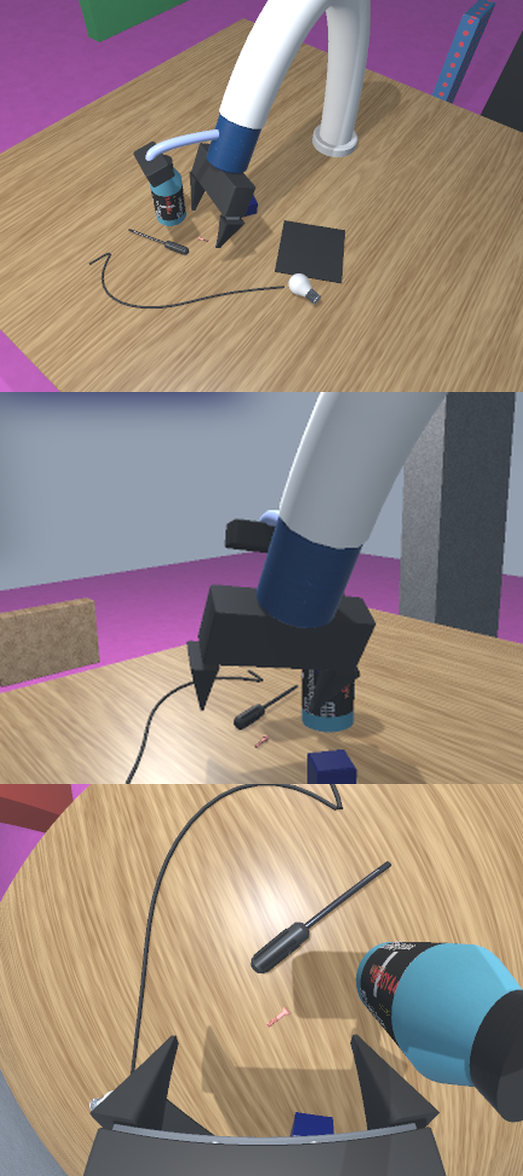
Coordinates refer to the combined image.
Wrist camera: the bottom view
For the fingertips to be even with the bolt @ (278, 1017), the arm must advance 0.029 m.
